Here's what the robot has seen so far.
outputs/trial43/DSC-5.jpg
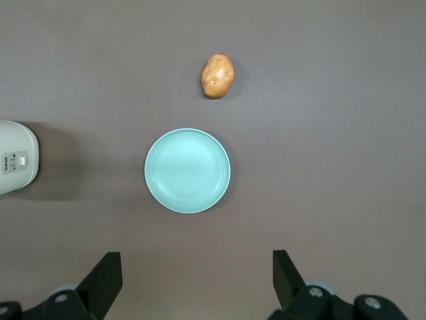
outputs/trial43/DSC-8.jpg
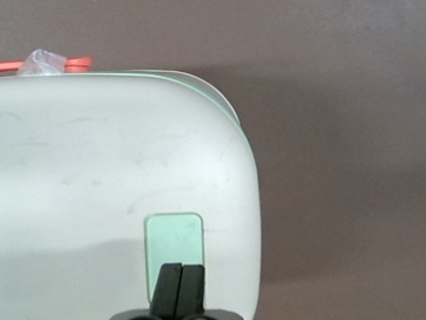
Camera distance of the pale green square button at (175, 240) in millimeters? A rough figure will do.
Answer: Roughly 203 mm from the viewpoint.
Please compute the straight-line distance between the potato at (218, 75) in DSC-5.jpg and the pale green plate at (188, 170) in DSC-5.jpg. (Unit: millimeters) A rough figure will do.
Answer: Roughly 225 mm in a straight line.
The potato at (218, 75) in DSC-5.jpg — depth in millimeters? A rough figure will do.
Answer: About 535 mm from the camera.
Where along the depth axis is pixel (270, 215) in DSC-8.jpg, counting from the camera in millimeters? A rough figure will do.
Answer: 394 mm, roughly.
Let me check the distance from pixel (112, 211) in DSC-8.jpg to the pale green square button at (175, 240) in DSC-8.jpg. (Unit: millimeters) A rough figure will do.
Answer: About 30 mm, straight-line.
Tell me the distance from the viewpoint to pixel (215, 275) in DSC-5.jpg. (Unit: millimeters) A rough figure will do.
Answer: Approximately 648 mm.
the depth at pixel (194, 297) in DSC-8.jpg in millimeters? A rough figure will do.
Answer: 131 mm or so.
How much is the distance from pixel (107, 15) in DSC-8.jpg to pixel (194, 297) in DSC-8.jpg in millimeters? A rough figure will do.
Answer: roughly 288 mm
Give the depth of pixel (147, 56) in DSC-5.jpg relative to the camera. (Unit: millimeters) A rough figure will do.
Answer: Close to 585 mm.
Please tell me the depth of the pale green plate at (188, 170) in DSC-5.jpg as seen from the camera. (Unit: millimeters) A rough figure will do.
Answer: It's about 606 mm away.
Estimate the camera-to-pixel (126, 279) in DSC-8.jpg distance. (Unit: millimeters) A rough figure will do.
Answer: Close to 207 mm.
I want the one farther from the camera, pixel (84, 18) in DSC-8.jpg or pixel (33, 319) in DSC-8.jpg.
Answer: Pixel (84, 18) in DSC-8.jpg is more distant.
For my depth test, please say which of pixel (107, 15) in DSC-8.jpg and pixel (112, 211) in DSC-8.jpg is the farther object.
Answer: That would be pixel (107, 15) in DSC-8.jpg.
